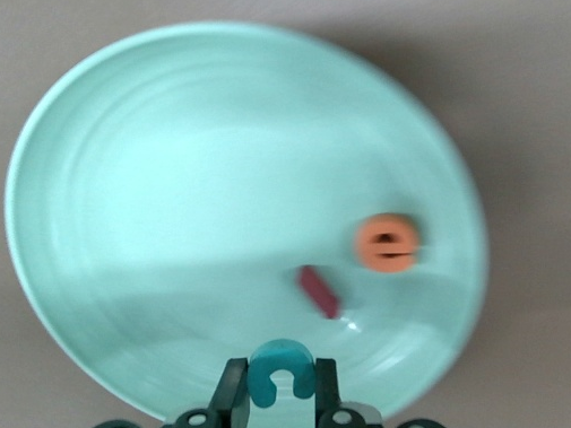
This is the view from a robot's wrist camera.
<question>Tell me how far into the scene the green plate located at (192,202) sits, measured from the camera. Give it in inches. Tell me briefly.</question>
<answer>7.6 inches.</answer>
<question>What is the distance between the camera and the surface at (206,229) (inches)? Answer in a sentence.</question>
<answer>That's 7.8 inches.</answer>
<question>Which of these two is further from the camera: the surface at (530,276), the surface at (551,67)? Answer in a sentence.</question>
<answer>The surface at (530,276) lies farther out.</answer>
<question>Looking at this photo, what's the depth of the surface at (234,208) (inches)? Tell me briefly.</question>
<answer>Around 7.5 inches.</answer>
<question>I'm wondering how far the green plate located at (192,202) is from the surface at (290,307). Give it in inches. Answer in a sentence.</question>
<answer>The distance is about 2.6 inches.</answer>
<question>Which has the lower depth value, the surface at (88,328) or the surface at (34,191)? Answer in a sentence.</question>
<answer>It looks like the surface at (34,191) is nearer.</answer>
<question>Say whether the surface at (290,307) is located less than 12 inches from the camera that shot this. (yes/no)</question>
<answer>Yes</answer>
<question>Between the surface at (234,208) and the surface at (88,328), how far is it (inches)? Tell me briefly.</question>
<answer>~3.8 inches</answer>
